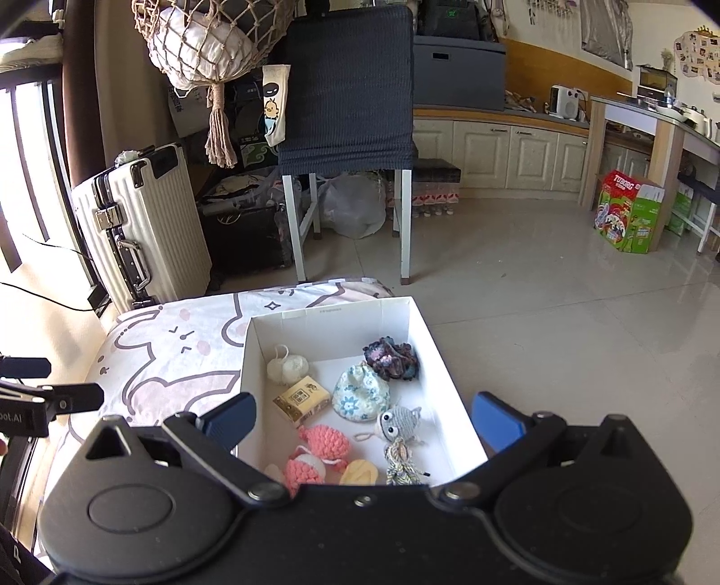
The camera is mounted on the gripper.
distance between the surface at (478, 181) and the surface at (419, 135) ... 42.9 centimeters
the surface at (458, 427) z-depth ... 38.3 centimeters
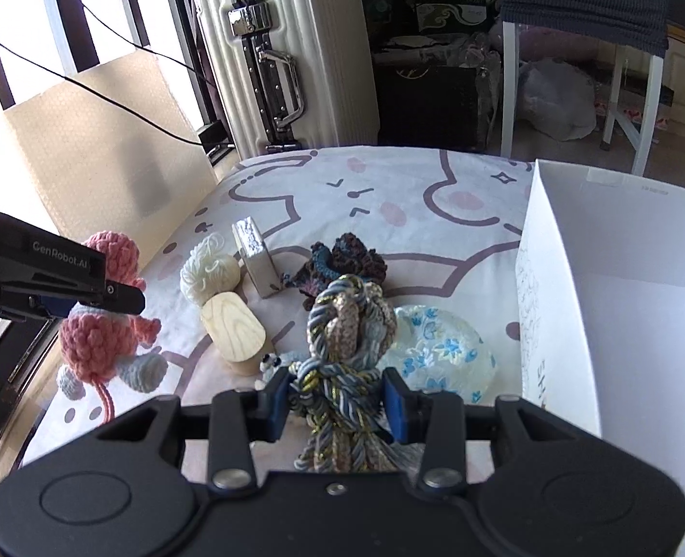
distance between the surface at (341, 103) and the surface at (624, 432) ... 62.5 centimeters
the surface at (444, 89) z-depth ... 79.0 centimeters
